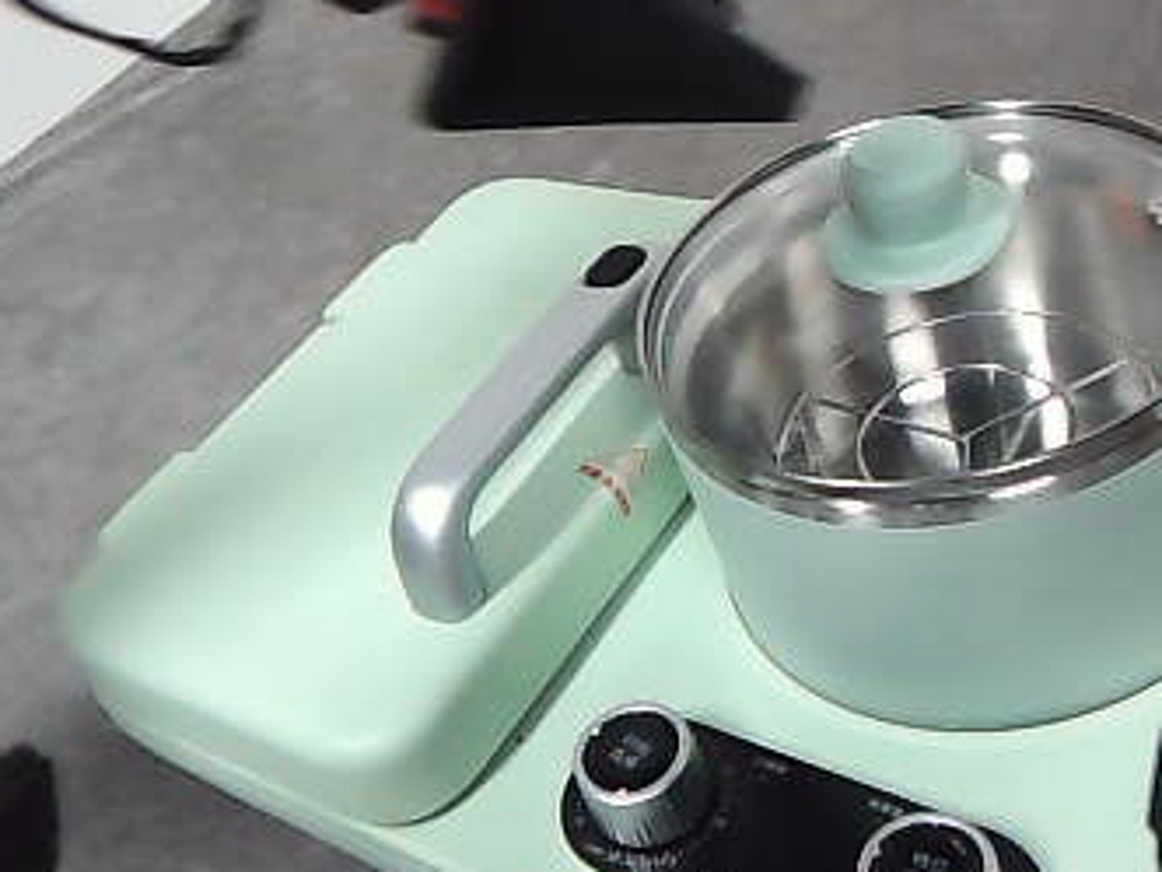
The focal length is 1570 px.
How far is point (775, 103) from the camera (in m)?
0.376
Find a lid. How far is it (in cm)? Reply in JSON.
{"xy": [950, 313], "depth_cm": 40.6}
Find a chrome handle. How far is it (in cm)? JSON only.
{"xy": [428, 527], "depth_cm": 43.7}
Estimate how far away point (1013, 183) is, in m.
0.423
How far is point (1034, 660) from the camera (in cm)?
39.0
